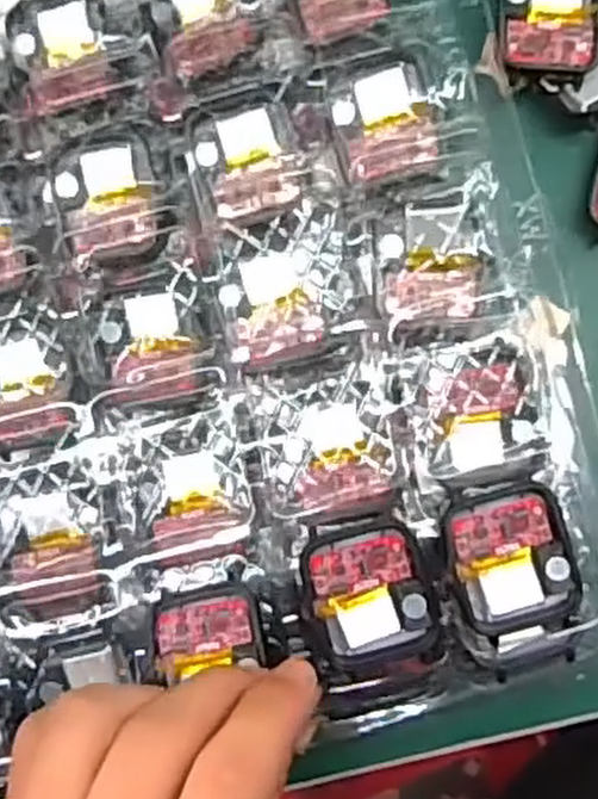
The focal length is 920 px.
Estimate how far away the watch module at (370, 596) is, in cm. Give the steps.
Edges: (367, 525), (397, 660)
Real size ~ 4.3 cm
Apparent size = sqrt((397 - 367)**2 + (660 - 525)**2) = 138 px
Distance = focal length * real size / apparent size = 920 * 4.3 / 138 = 28.7 cm
